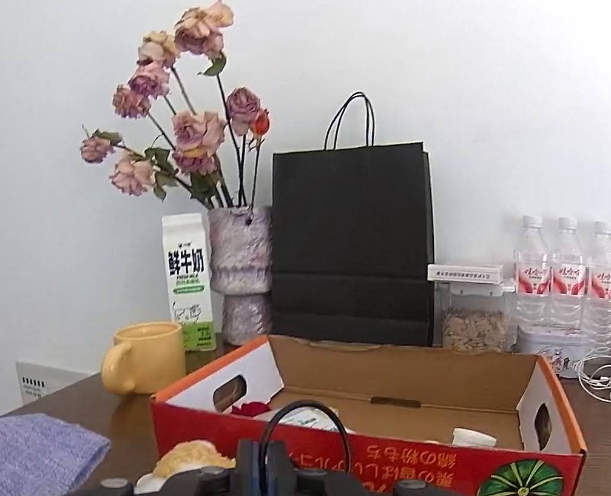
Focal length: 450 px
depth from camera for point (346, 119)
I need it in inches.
Around 30.9 in
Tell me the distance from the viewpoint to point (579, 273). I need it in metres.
Around 0.619 m
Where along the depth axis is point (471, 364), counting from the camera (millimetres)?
Around 459 mm
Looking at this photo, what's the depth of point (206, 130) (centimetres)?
Around 66.4 cm
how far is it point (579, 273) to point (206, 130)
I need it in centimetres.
Around 61.3 cm
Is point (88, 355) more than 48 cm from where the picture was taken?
Yes
